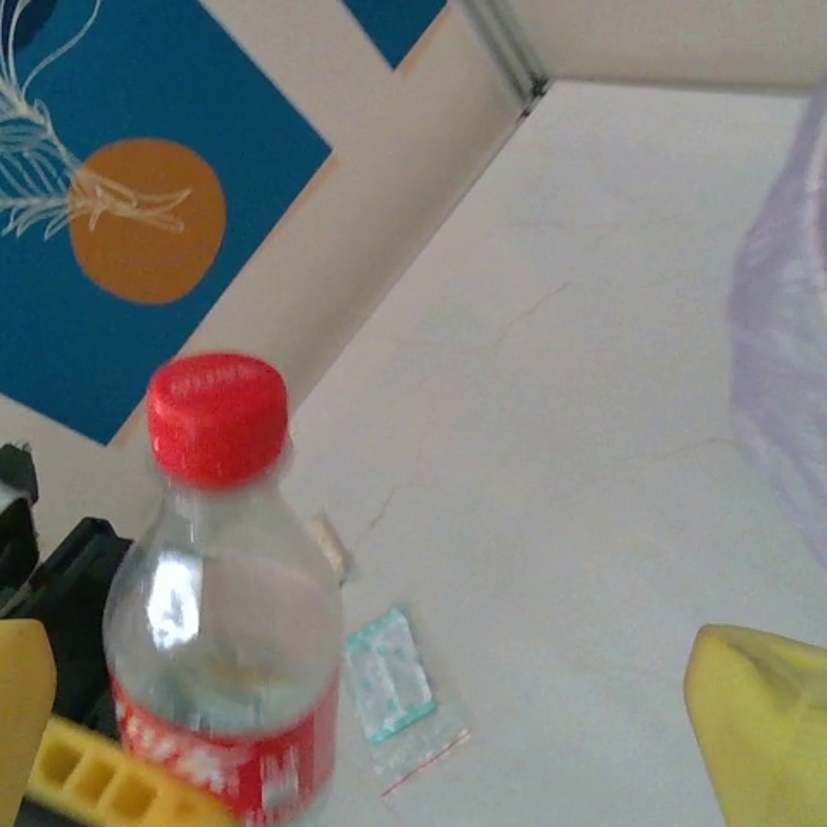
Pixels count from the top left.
If this image were displayed mirrored, would the red-capped bottle at (x=223, y=619) show up on the left or right half?
right
If the red cap at (x=216, y=404) were slid sideways to the nearer side edge of the photo, which edge would it reach, right or left?
left
Dragging the red-capped bottle at (x=223, y=619) to the right in the image: away from the centre or toward the centre?
toward the centre
If you counted objects on each side of the photo's vertical midline, which side's count, right or left, would include the red cap at (x=216, y=404)?
left
